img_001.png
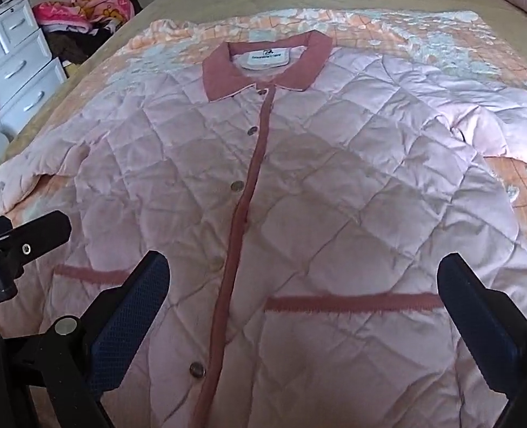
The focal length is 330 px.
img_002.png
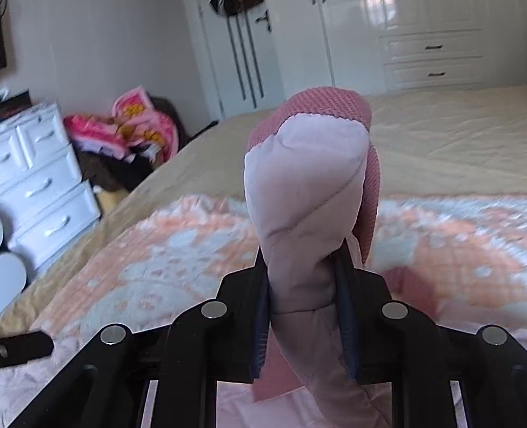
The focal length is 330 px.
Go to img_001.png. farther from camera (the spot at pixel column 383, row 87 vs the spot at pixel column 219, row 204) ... the spot at pixel column 383, row 87
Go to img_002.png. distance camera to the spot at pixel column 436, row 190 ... 62 cm
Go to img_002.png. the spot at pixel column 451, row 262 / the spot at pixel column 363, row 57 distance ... 214 cm
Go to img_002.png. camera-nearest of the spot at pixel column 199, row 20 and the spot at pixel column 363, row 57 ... the spot at pixel column 363, row 57
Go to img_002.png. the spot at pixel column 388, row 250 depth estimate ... 50 cm
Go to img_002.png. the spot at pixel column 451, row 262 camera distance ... 43 cm
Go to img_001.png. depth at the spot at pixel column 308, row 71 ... 47 cm
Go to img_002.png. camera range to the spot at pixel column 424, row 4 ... 179 cm
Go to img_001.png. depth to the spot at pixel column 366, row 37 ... 58 cm
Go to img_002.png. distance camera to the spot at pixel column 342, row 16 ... 203 cm
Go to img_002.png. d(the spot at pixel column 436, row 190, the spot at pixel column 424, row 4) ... 199 cm
